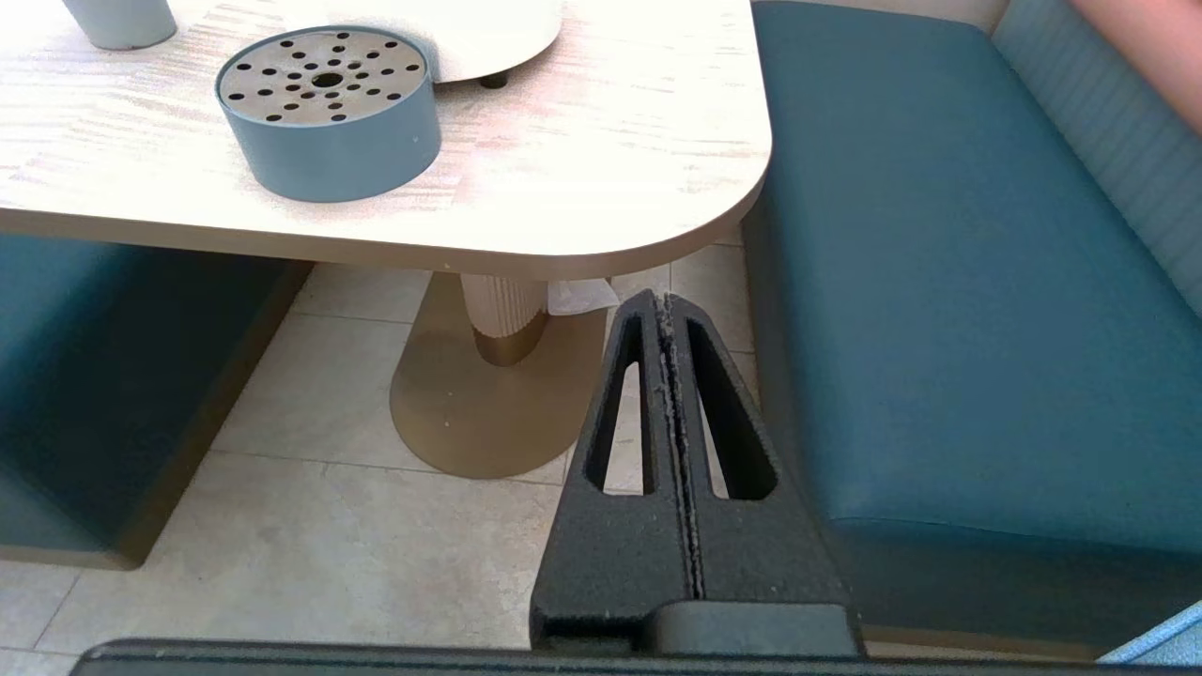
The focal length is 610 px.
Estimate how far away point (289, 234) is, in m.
0.342
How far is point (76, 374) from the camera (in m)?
0.717
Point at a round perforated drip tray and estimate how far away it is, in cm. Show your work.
Location: (323, 76)
Edge pixels: (221, 76), (424, 76)
Span in pixels = 424 - 221 = 203 px
True span ~ 12.0 cm
Depth = focal length * true span / span in pixels = 610 * 12.0 / 203 = 36.1 cm
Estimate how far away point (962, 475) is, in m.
0.580
